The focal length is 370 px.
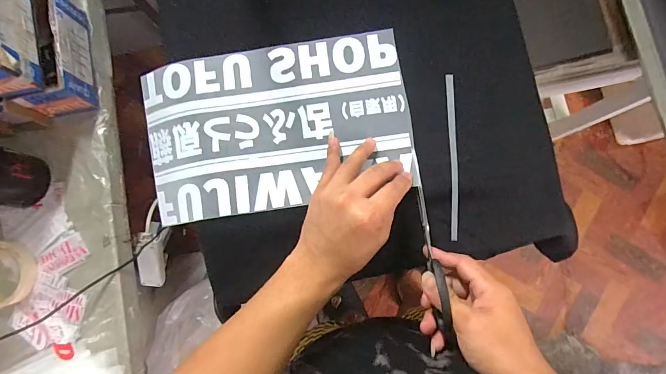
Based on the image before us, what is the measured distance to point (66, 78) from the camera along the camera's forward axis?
503mm

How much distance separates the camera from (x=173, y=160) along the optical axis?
16.67 inches

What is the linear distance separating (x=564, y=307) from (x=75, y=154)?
4.717ft

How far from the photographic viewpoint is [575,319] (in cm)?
125.2

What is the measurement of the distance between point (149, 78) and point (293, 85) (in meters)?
0.17

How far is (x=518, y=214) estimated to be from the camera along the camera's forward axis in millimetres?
406

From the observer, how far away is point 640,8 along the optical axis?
16.87 inches

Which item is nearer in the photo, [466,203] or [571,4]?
[466,203]

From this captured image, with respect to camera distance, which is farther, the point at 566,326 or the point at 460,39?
the point at 566,326

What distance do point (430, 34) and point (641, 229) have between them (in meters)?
1.31

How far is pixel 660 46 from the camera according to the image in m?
0.42

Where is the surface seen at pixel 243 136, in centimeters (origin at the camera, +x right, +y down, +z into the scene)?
(-10.1, -5.7, 41.1)

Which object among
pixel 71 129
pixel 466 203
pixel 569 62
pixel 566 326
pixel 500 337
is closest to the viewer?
pixel 500 337

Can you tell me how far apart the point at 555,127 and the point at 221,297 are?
1.08m

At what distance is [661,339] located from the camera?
1269mm

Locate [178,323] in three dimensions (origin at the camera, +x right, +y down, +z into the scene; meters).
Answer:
(-0.375, 0.330, 0.886)

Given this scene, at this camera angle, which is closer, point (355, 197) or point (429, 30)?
point (355, 197)

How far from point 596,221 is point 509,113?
1.16 m

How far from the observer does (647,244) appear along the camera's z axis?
1262 mm

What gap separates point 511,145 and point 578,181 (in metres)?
1.10

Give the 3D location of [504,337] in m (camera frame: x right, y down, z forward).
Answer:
(0.140, 0.123, 0.298)

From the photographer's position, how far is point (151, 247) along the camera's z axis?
0.63 m

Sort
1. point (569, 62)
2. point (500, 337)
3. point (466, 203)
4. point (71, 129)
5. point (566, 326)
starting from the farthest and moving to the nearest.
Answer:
point (566, 326) > point (71, 129) > point (569, 62) > point (466, 203) > point (500, 337)
